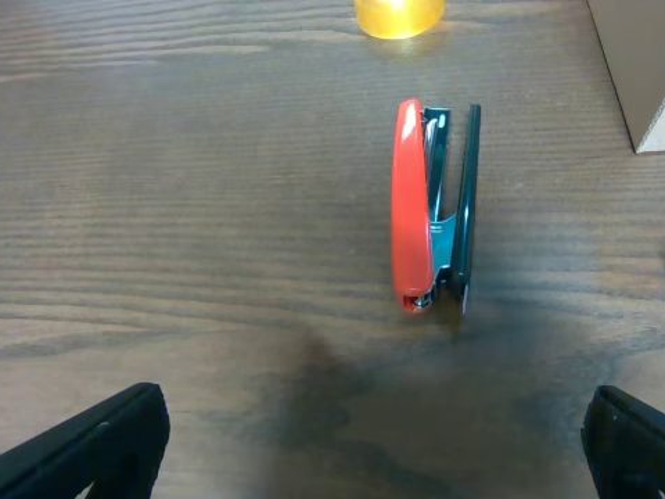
<question>how far is the red stapler @ (431, 208) in front of gripper along the direction its pointing
Report lengths in cm. A rough figure will do.</question>
<answer>11 centimetres</answer>
<question>Left or right: where is the red stapler @ (431, 208) relative to the jaws?</question>
<answer>Right</answer>
